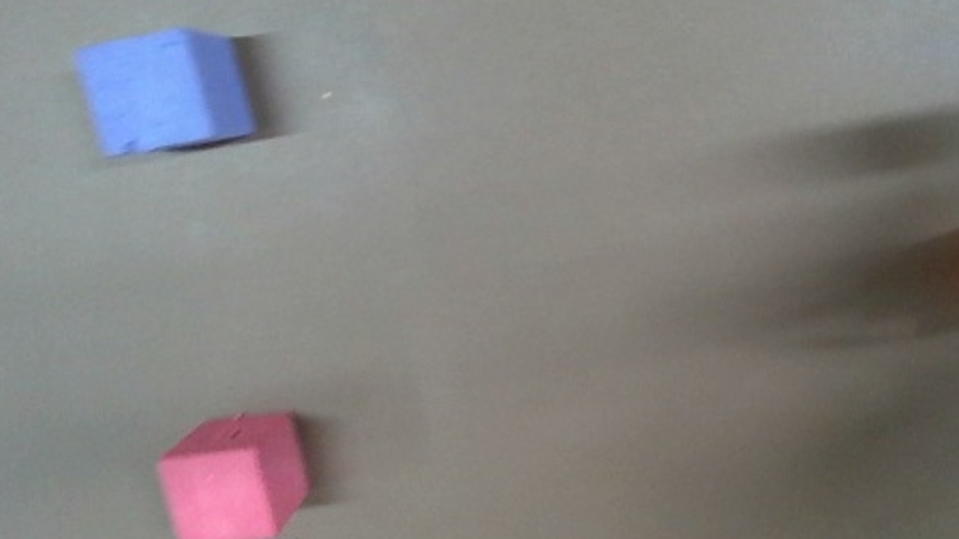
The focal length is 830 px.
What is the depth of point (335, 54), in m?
0.496
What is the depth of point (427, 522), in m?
0.563
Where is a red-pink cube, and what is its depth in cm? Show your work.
Pixel: (234, 482)
Opposite edges: (163, 492), (306, 468)
Span in pixels = sqrt((306 - 163)^2 + (492 - 468)^2) = 145 px
Physical span ≈ 8.5 cm
Distance = focal length * physical span / span in pixels = 830 * 8.5 / 145 = 48.7 cm
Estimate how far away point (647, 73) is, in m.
0.499
